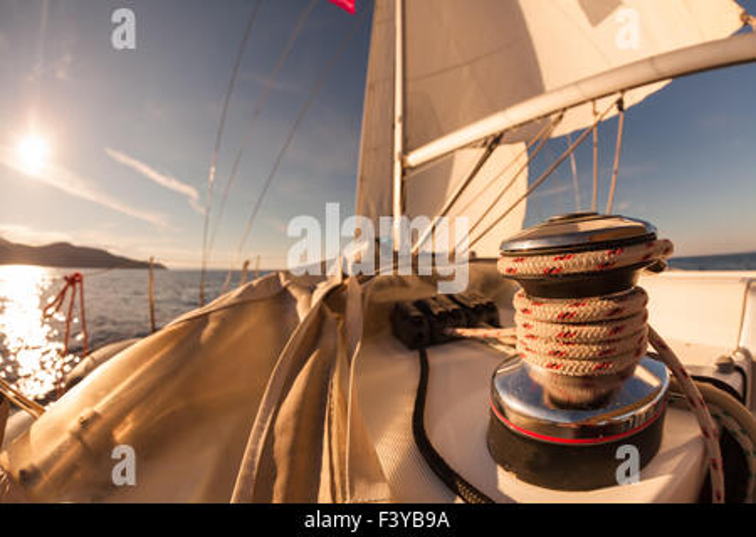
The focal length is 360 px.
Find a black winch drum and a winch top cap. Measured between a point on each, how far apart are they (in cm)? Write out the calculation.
Black winch drum: at (551, 422), depth ~ 23.1 cm
Winch top cap: at (578, 234), depth ~ 22.5 cm
Gap in the image plane ~ 12.0 cm
Depth gap = 23.1 - 22.5 = 0.6 cm
Straight-line distance = sqrt(gap in the image plane**2 + depth gap**2) = sqrt(12.0**2 + 0.6**2) = 12.0 cm
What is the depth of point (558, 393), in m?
0.244
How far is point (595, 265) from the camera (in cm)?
22.3
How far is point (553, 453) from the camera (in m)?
0.234
